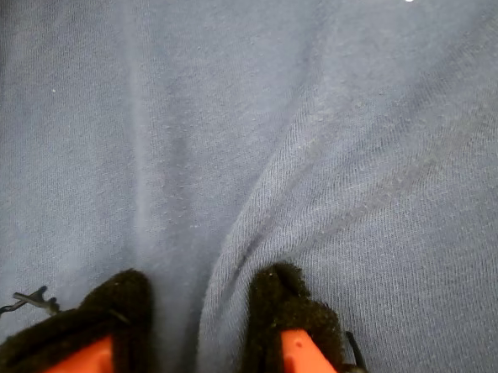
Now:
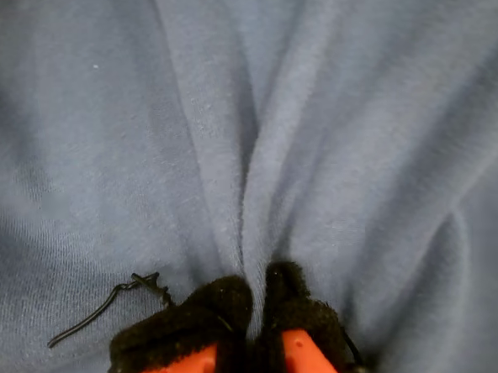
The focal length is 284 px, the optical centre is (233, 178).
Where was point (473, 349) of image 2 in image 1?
out of view
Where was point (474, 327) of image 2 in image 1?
out of view
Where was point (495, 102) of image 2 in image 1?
out of view
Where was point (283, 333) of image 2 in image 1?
on the gripper
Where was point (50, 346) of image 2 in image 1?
out of view
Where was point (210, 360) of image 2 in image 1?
moved
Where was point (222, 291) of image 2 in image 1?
on the gripper
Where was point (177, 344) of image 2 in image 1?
on the gripper
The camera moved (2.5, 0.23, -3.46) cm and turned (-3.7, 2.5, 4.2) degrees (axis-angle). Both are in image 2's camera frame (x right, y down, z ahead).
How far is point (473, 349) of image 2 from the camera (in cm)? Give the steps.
In image 1: out of view, so can't triangulate
Depth by eye ≈ 9.5 cm
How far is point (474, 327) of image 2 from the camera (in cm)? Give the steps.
In image 1: out of view, so can't triangulate
Depth by eye ≈ 9.6 cm
